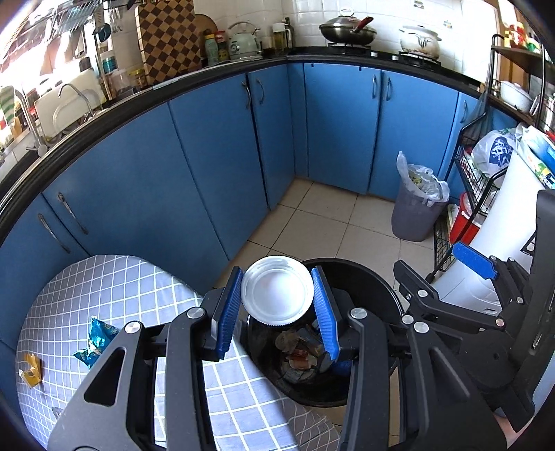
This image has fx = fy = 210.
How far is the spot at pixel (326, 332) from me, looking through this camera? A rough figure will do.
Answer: ~0.08 meters
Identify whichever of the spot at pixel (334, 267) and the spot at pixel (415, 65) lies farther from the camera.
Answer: the spot at pixel (415, 65)
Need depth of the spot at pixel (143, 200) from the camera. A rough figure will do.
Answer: ~0.46 meters
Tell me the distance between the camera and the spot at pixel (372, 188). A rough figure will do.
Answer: ~1.14 meters
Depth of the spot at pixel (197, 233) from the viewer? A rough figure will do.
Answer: ~0.70 meters
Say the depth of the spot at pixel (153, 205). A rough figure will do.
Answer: ~0.50 meters
